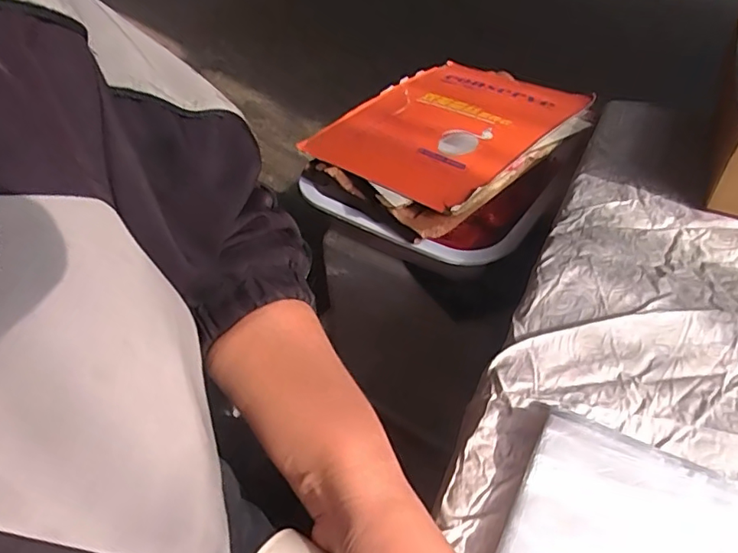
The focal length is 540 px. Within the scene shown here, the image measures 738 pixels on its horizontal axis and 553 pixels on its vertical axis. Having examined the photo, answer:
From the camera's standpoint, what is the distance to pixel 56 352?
18.0 cm

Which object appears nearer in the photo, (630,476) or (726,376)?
(630,476)

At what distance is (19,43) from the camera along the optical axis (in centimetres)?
18.4

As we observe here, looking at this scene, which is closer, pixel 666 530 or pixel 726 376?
pixel 666 530

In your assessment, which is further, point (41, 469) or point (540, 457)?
point (540, 457)

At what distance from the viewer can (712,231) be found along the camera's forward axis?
0.473 m

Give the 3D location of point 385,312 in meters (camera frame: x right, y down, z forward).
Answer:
(0.023, 0.048, 0.712)

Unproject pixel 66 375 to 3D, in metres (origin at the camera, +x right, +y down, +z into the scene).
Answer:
(-0.097, 0.032, 0.182)

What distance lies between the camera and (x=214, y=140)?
0.900 feet

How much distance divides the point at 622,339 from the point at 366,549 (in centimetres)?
26.3

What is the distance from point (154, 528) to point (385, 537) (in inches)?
3.50

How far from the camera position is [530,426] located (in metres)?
0.350

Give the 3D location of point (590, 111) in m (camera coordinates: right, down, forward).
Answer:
(0.287, -0.214, 0.685)

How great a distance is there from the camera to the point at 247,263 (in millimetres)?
311

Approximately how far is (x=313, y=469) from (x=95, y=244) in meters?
0.140

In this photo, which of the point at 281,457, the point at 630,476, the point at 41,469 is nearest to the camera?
the point at 41,469

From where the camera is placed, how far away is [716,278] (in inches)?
16.91

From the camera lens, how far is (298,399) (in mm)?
264

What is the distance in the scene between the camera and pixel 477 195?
0.561 metres

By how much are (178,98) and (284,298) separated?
0.116 m

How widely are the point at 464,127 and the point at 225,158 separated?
1.506ft

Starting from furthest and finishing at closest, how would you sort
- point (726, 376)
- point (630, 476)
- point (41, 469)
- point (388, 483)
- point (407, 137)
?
point (407, 137)
point (726, 376)
point (630, 476)
point (388, 483)
point (41, 469)

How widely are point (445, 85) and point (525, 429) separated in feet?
1.798
